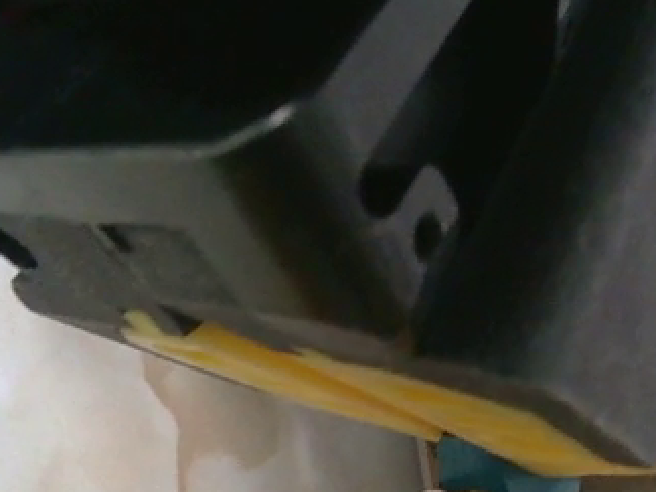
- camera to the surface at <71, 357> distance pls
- 157 mm
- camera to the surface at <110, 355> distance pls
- 161 mm
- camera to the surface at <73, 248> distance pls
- 65 mm
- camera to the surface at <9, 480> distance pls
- 146 mm
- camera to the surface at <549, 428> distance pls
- 56 mm
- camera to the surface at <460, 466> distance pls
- 100 mm
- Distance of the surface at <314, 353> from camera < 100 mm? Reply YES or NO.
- YES
